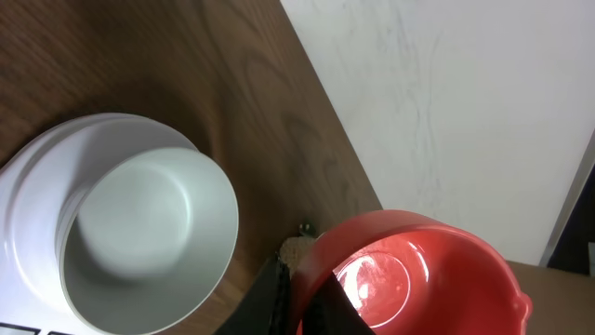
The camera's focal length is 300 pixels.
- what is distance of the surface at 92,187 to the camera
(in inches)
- Close to 6.2 inches.
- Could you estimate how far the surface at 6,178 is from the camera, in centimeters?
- It's about 17.3 centimeters away.
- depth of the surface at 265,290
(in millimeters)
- About 70 millimeters from the camera.
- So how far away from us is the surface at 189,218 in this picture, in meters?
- The camera is 0.253 meters from the surface at 189,218.
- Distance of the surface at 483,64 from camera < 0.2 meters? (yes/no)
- No
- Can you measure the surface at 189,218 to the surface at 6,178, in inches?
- Approximately 4.6 inches.
